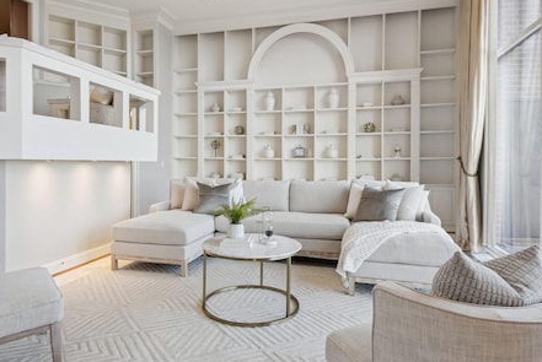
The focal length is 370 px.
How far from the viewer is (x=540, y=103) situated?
10.6ft

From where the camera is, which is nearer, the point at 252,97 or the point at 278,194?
the point at 278,194

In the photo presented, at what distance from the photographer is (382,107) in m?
5.22

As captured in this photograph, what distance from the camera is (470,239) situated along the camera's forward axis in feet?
14.3

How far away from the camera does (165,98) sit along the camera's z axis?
5.63 m

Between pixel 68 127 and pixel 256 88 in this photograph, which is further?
pixel 256 88

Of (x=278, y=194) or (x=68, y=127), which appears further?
(x=278, y=194)

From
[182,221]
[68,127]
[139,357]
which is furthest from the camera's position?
[182,221]

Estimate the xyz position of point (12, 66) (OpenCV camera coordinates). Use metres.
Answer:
(-1.86, -0.82, 2.53)

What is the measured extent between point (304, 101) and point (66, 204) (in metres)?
3.62

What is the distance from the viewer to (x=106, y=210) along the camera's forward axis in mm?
4196

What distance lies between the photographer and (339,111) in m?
5.51

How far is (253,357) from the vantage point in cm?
200

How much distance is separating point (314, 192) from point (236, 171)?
183cm

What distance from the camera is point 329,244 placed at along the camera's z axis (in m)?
3.72

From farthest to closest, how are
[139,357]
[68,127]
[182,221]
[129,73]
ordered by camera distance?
[129,73]
[182,221]
[68,127]
[139,357]

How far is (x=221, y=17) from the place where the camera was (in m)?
5.60

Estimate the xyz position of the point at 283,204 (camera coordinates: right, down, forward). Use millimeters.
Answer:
(133, 278, 4484)

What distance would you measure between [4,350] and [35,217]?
1.51 m

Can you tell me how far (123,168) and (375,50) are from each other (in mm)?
3847

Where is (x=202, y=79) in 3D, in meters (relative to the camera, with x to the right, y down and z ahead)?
(-1.13, -1.65, 5.94)

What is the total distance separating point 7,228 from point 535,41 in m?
4.75

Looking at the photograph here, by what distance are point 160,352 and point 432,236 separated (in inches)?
83.1
